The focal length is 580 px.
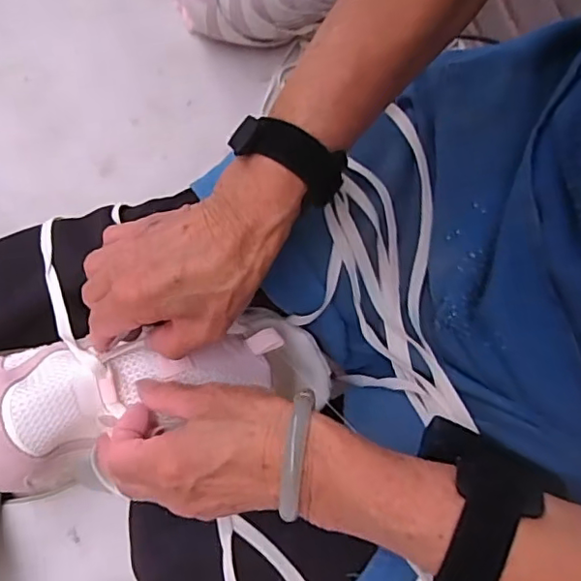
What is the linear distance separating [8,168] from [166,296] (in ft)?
1.77

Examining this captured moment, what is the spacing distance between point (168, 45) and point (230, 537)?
70.1 centimetres

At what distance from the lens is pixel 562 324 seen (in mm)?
356

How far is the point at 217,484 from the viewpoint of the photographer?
0.29 m

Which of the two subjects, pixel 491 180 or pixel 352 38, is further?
pixel 491 180

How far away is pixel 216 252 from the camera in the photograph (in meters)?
0.30

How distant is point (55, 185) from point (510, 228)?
1.856 feet

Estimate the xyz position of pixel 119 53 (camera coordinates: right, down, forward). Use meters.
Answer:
(-0.253, -0.345, 0.794)

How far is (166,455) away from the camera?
0.952 feet

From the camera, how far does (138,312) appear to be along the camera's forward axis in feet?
0.97

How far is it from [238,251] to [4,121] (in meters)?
0.60

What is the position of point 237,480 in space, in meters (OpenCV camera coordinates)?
(-0.029, 0.094, 0.292)

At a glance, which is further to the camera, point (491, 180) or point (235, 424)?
point (491, 180)

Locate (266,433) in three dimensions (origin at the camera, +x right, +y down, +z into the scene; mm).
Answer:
(-15, 70, 293)

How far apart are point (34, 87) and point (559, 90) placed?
0.66 m

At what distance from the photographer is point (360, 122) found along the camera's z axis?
11.75 inches

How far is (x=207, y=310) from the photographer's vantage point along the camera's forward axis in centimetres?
30.5

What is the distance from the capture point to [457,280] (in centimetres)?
37.8

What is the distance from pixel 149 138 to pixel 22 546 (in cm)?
52.1

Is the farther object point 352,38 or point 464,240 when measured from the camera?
point 464,240

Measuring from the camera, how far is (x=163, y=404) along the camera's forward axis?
0.33 metres
